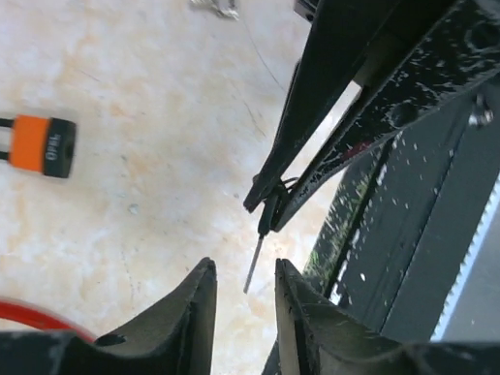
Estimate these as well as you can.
After a horizontal flip of this photo, the orange padlock would be on which side of the gripper: right or left?
Answer:
Right.
Of two statements, 'the orange padlock is left of the centre' and 'the orange padlock is right of the centre', which is true, the first or the second?
Answer:
The first.
